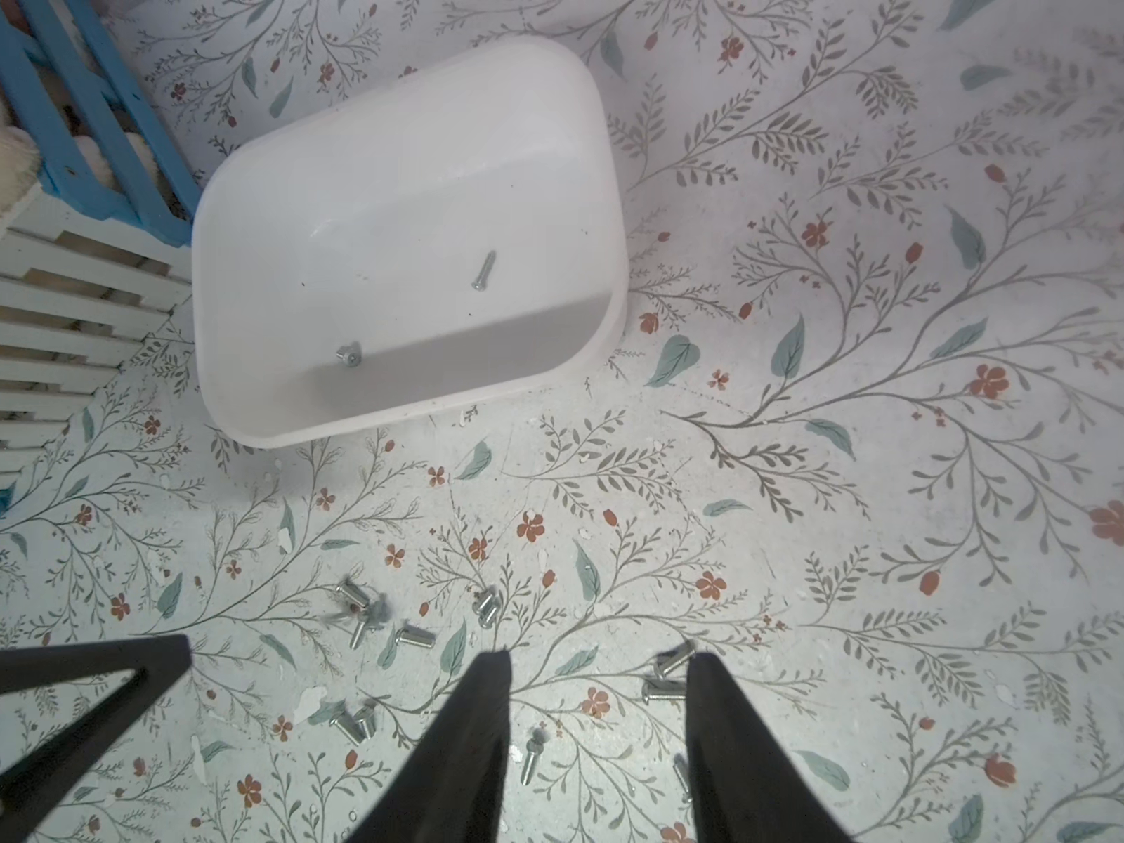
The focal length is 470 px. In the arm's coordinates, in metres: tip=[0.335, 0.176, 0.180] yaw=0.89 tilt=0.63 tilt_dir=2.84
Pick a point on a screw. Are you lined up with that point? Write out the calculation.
Screw: pixel (668, 662)
Going straight down, the gripper lands at: (679, 548)
Gap right in the image ≈ -0.006 m
Gap up in the image ≈ -0.056 m
Image right, in the arm's axes = (cos(yaw), sin(yaw)) = (cos(0.89), sin(0.89)) = (0.629, 0.777)
Image up, in the arm's axes = (-sin(yaw), cos(yaw)) = (-0.777, 0.629)
Move = gap right × image right + gap up × image up = -0.006 × (0.629, 0.777) + (-0.056) × (-0.777, 0.629) = (0.040, -0.040) m
New position = tip + move = (0.335, 0.176) + (0.040, -0.040) = (0.375, 0.136) m
Length of the move = √(0.040² + (-0.040)²) = 0.057 m
Lined up (within 0.02 m)? 0.057 ≥ 0.02, so no
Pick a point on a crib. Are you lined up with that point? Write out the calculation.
Crib: pixel (55, 300)
Going straight down, the gripper lands at: (679, 548)
Gap right in the image ≈ -0.384 m
Gap up in the image ≈ 0.138 m
Image right, in the arm's axes = (cos(yaw), sin(yaw)) = (cos(0.89), sin(0.89)) = (0.629, 0.777)
Image up, in the arm's axes = (-sin(yaw), cos(yaw)) = (-0.777, 0.629)
Move = gap right × image right + gap up × image up = -0.384 × (0.629, 0.777) + 0.138 × (-0.777, 0.629) = (-0.349, -0.212) m
New position = tip + move = (0.335, 0.176) + (-0.349, -0.212) = (-0.014, -0.036) m
Length of the move = √((-0.349)² + (-0.212)²) = 0.408 m
Lined up (within 0.02 m)? 0.408 ≥ 0.02, so no
